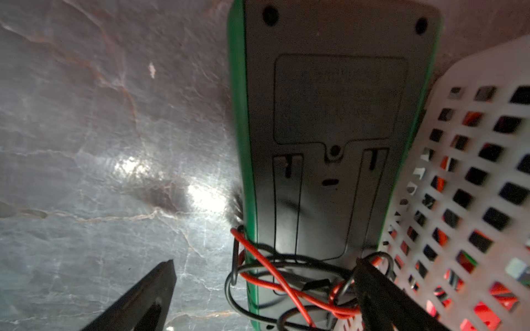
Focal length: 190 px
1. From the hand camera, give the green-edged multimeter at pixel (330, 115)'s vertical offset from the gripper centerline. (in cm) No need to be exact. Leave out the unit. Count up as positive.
7
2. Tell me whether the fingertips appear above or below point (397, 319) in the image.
above
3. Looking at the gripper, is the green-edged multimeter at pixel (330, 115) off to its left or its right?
right
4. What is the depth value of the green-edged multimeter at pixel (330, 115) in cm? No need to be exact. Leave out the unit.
8
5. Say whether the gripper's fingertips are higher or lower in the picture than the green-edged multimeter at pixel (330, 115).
lower
